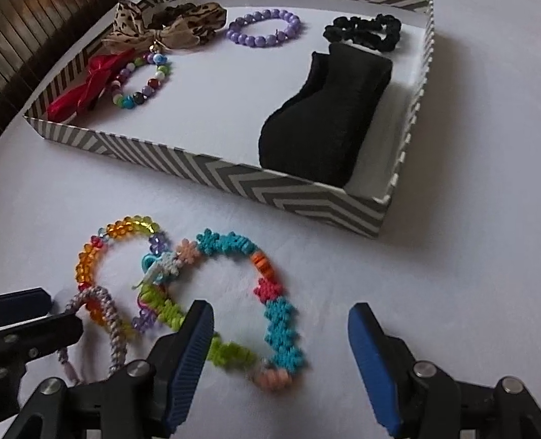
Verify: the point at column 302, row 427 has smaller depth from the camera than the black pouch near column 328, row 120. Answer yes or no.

yes

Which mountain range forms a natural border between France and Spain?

The Pyrenees form a natural border between France and Spain.

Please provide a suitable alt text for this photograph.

Beaded bracelets on a pale tabletop beside a patterned tray of accessories, with dark gripper fingers in the foreground.

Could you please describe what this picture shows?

Several colourful beaded bracelets lie on a pale surface near dark gripper parts, beside a tray with a striped rim that holds more bracelets, fabric hair accessories and a black fabric item.

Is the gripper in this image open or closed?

The gripper appears to be open, as its fingers are spread apart.

